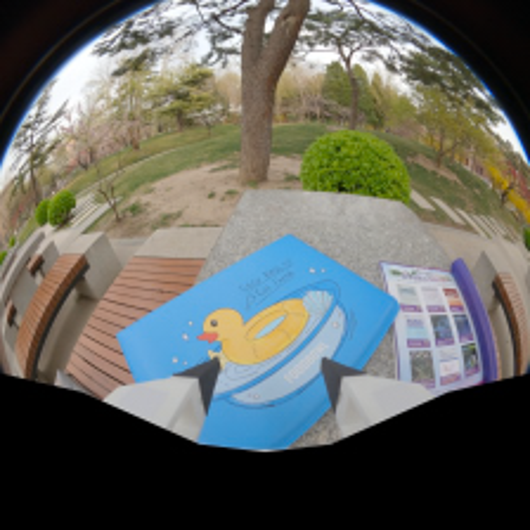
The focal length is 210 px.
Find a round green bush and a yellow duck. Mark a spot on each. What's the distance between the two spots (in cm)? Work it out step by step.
Round green bush: pixel (358, 162), depth ≈ 121.4 cm
Yellow duck: pixel (240, 341), depth ≈ 22.0 cm
Difference across the image ≈ 106.8 cm
Depth difference = 121.4 - 22.0 = 99.4 cm
Total distance = √(difference across the image² + depth difference²) = √(106.8² + 99.4²) = 145.9 cm
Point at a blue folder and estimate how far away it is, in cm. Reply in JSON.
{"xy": [270, 318], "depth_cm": 24.4}
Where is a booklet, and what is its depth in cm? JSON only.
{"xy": [424, 327], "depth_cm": 23.1}
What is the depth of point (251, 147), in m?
2.256
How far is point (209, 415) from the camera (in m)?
0.158
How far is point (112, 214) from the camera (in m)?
2.717
